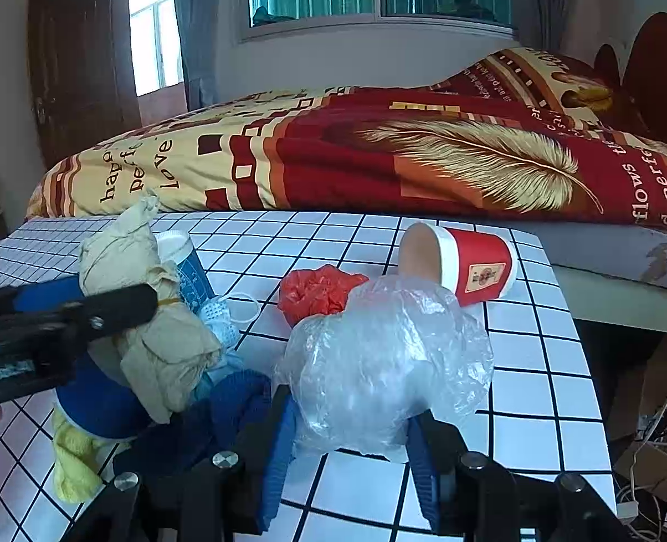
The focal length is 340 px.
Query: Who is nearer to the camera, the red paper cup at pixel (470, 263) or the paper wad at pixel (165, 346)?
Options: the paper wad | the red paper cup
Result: the paper wad
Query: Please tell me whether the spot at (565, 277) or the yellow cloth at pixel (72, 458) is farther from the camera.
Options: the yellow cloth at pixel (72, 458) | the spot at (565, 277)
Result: the spot at (565, 277)
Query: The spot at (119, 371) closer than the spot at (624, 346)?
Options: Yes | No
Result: Yes
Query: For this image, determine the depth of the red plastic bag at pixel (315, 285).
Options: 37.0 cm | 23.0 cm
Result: 23.0 cm
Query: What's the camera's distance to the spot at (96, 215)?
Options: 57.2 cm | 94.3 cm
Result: 57.2 cm
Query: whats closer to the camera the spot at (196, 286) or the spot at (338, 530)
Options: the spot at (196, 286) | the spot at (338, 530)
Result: the spot at (338, 530)
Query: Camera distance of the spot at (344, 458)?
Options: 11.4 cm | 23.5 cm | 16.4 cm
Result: 16.4 cm
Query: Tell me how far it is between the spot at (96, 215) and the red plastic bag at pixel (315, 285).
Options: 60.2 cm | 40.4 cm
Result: 60.2 cm
